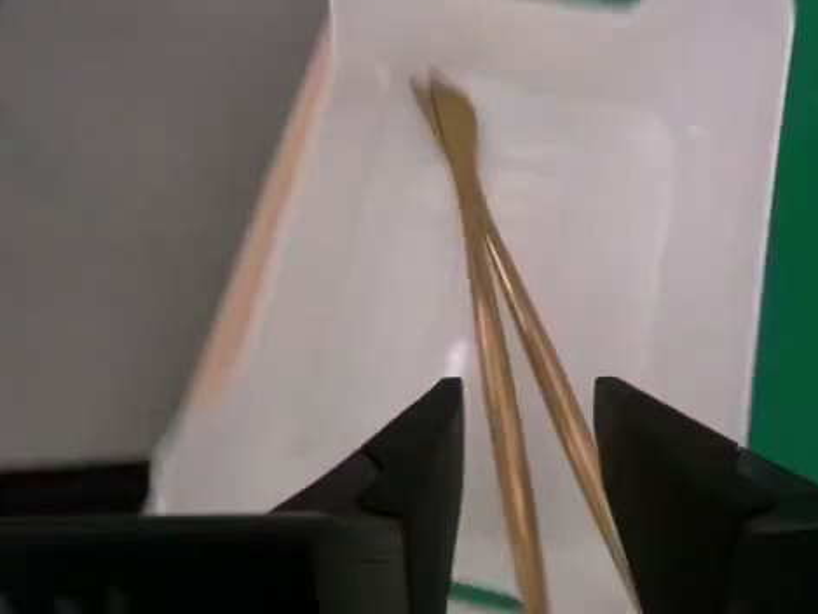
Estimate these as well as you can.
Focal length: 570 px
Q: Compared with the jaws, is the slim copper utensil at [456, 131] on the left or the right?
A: left
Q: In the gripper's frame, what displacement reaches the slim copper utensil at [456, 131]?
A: Left: 1.9 cm; up: 4.4 cm; forward: 13.0 cm
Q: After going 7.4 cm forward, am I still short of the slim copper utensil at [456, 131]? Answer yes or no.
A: Yes
